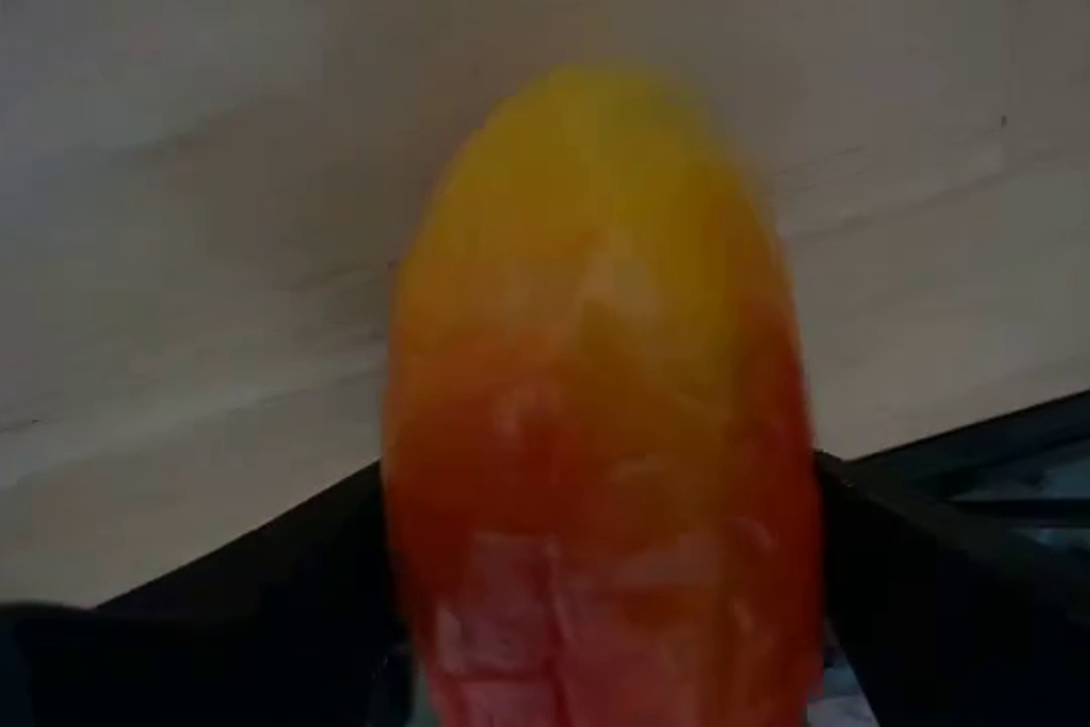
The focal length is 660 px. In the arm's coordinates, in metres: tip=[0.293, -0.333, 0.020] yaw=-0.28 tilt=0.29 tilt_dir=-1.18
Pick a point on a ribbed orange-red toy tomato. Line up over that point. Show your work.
Ribbed orange-red toy tomato: at (604, 491)
Spot straight below the gripper: (613, 483)
Offset right in the image ~ -0.009 m
Offset up in the image ~ 0.023 m
Image right, in the arm's axes = (cos(yaw), sin(yaw)) = (cos(-0.28), sin(-0.28)) = (0.961, -0.276)
Image up, in the arm's axes = (-sin(yaw), cos(yaw)) = (0.276, 0.961)
Move = offset right * image right + offset up * image up = -0.009 * (0.961, -0.276) + 0.023 * (0.276, 0.961) = (-0.002, 0.025) m
Target = tip + move = (0.293, -0.333) + (-0.002, 0.025) = (0.291, -0.308) m
Distance to move = sqrt((-0.002)**2 + 0.025**2) = 0.025 m
Lined up to begin with (within 0.02 m)? 0.025 >= 0.02, so no
